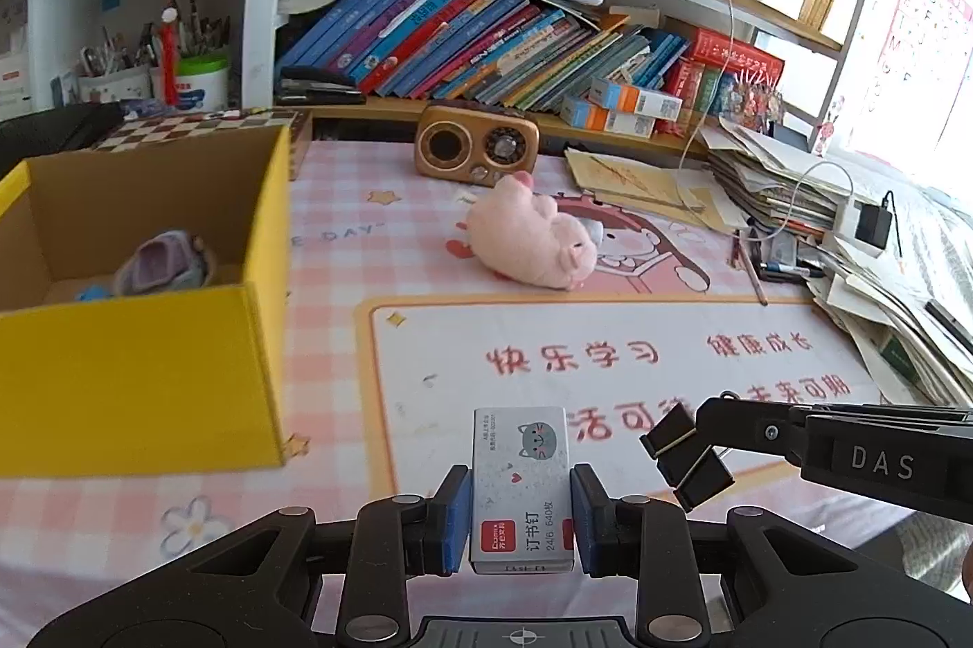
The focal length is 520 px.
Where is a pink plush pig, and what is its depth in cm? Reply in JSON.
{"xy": [522, 235], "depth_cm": 39.3}
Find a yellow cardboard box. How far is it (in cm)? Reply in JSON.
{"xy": [168, 381], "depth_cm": 18.9}
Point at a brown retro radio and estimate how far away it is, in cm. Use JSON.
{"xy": [464, 140], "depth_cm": 53.6}
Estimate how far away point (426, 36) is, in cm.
63.5
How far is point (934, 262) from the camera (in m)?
1.147
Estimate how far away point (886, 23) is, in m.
0.923
